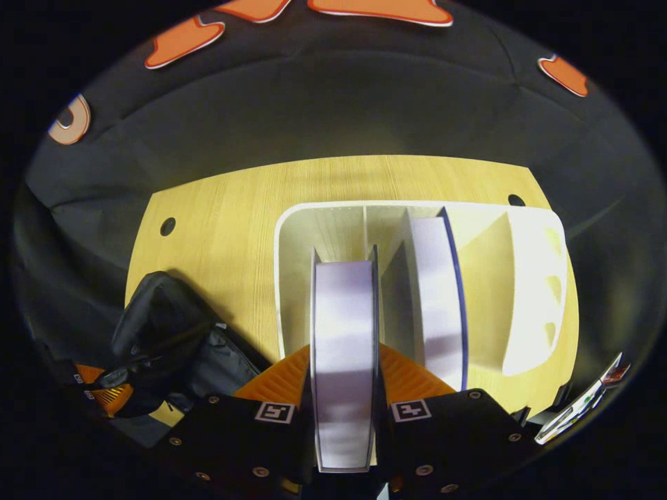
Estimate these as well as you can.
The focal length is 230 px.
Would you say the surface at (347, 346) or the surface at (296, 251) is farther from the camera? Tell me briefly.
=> Looks like the surface at (296, 251).
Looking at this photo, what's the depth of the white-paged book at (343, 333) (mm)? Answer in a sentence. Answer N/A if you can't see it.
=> It's 106mm away.
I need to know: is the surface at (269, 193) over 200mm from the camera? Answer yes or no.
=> yes
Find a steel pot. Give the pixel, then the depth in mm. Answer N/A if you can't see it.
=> N/A
